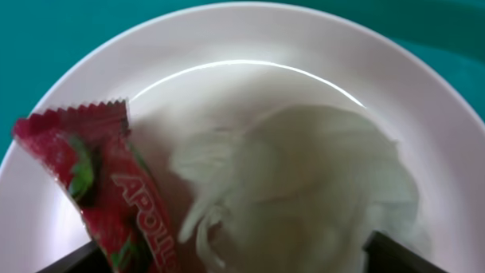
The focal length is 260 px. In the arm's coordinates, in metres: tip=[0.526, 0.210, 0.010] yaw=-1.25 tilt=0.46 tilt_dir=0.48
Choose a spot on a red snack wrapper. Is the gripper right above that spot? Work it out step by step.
Red snack wrapper: at (103, 182)
Going straight down, the gripper lands at: (243, 233)
Error right in the picture ≈ -0.037 m
Error up in the picture ≈ 0.023 m
Picture right, in the arm's axes = (cos(yaw), sin(yaw)) = (cos(-1.25), sin(-1.25)) = (0.315, -0.949)
Picture up, in the arm's axes = (-sin(yaw), cos(yaw)) = (0.949, 0.315)
Move = error right * picture right + error up * picture up = -0.037 * (0.315, -0.949) + 0.023 * (0.949, 0.315) = (0.010, 0.042) m
New position = tip + move = (0.526, 0.210) + (0.010, 0.042) = (0.536, 0.252) m
Length of the move = sqrt(0.010^2 + 0.042^2) = 0.043 m
Lined up (within 0.02 m)? 0.043 >= 0.02, so no
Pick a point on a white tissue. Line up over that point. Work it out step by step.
White tissue: at (301, 182)
Going straight down, the gripper lands at: (243, 233)
Error right in the picture ≈ 0.021 m
Error up in the picture ≈ 0.019 m
Picture right, in the arm's axes = (cos(yaw), sin(yaw)) = (cos(-1.25), sin(-1.25)) = (0.315, -0.949)
Picture up, in the arm's axes = (-sin(yaw), cos(yaw)) = (0.949, 0.315)
Move = error right * picture right + error up * picture up = 0.021 * (0.315, -0.949) + 0.019 * (0.949, 0.315) = (0.025, -0.014) m
New position = tip + move = (0.526, 0.210) + (0.025, -0.014) = (0.551, 0.196) m
Length of the move = sqrt(0.025^2 + (-0.014)^2) = 0.029 m
Lined up to begin with (within 0.02 m)? 0.029 >= 0.02, so no
